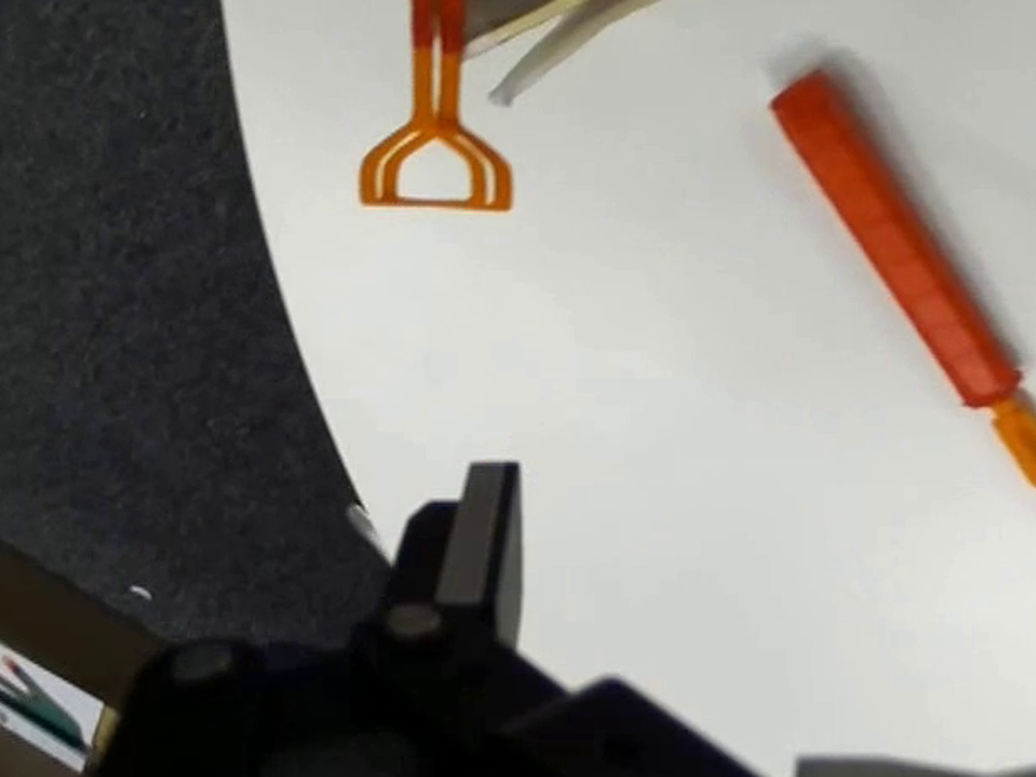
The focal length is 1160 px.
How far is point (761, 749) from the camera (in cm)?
53.3
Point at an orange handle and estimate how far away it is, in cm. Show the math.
Position in the image: (818, 122)
Opposite edges: (794, 85), (998, 401)
Span in pixels = sqrt((998 - 794)^2 + (401 - 85)^2) = 376 px
Real span: about 13.4 cm
Depth = focal length * real span / span in pixels = 1160 * 13.4 / 376 = 41.3 cm
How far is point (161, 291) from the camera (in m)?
1.483
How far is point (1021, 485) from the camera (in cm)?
43.8
